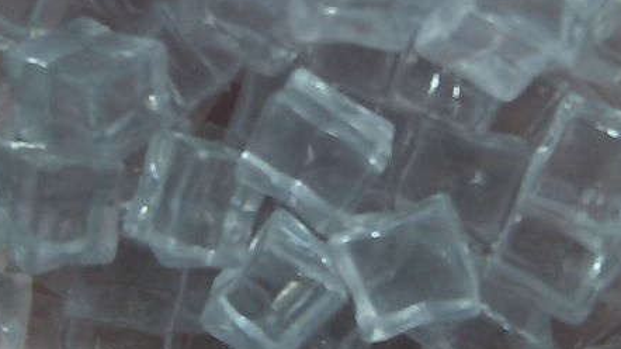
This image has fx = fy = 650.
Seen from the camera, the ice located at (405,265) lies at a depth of 14 cm.
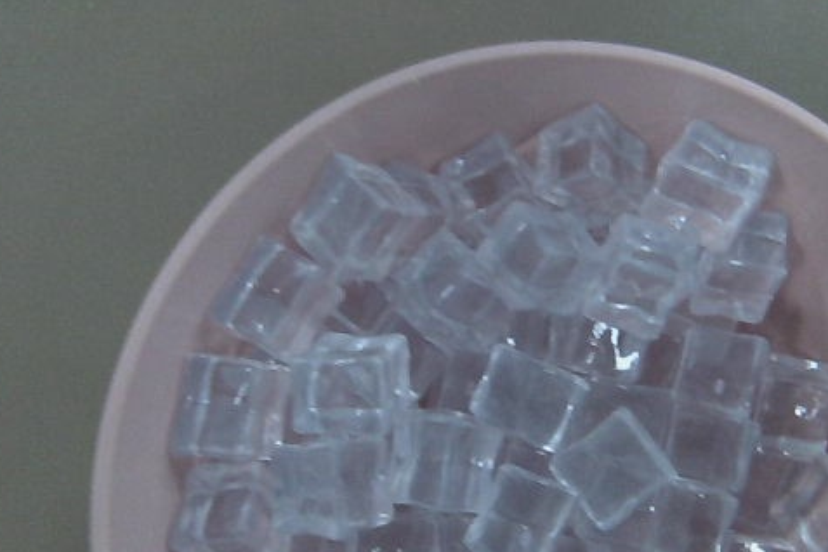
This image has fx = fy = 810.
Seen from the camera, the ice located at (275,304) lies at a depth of 18 cm.
